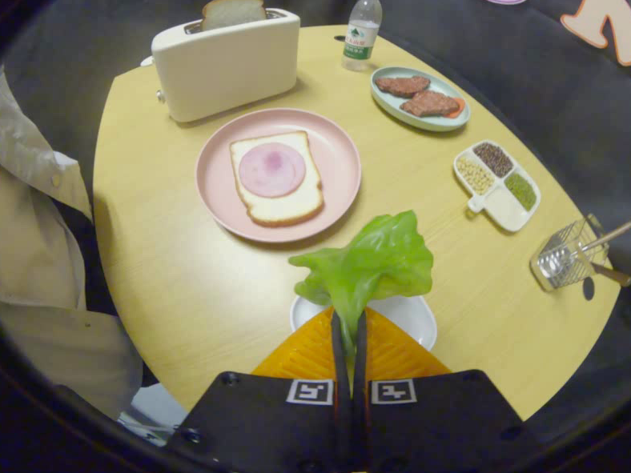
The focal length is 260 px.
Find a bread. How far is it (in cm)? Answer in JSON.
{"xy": [281, 210], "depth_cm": 27.3}
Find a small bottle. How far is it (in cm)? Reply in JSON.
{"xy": [367, 13], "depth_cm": 35.3}
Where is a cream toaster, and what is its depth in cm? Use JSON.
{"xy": [224, 66], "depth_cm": 27.5}
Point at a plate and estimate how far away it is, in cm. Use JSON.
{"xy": [335, 150], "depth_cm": 34.0}
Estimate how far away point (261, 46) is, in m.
0.279
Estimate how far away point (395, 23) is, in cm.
65.1
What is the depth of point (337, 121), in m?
0.403
